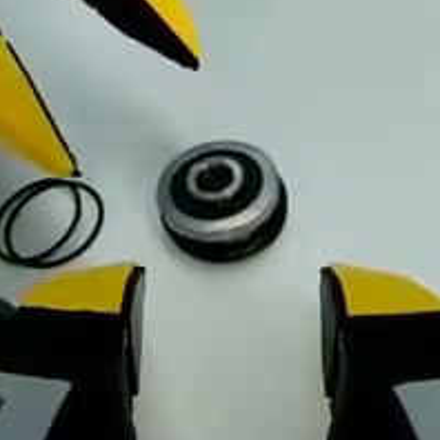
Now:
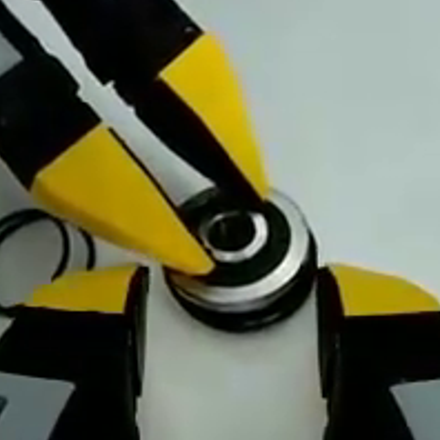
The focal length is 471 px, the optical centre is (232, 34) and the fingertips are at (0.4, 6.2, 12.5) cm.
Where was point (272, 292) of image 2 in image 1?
[249, 222]
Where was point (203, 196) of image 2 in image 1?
[190, 153]
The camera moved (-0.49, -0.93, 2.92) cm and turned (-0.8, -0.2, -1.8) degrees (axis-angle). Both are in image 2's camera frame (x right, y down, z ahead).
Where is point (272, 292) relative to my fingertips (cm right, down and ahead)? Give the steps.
Same point in image 1: (249, 222)
Lens distortion: too large to triangulate
Estimated depth ≈ 10.7 cm
Right of the camera ≈ 1.0 cm
Down from the camera ≈ 6.6 cm
From the fingertips = (right, down, depth) - fingertips = (1.0, 6.6, 10.7) - (0.4, 6.2, 12.5) = (0.6, 0.4, -1.8) cm
Would closing now pinch that exact spot? yes
